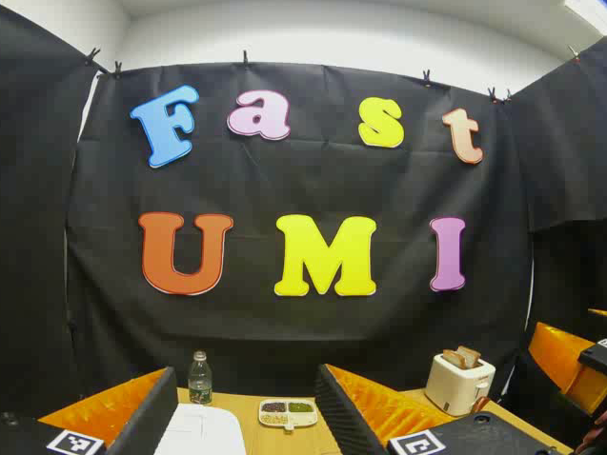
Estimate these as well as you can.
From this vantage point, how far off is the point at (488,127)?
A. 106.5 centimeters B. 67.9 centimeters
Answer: A
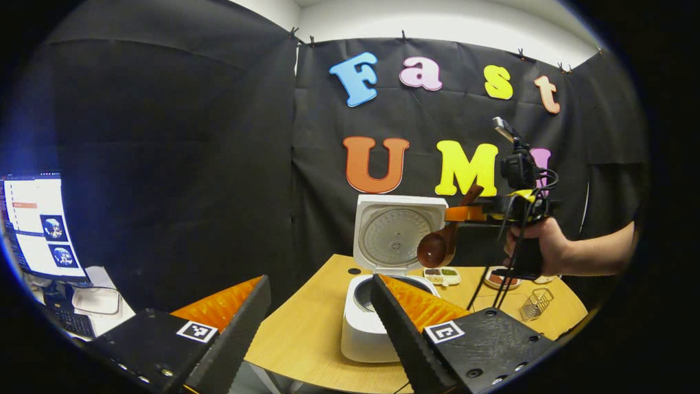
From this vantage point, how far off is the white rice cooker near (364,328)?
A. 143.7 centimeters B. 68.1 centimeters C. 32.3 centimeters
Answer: C
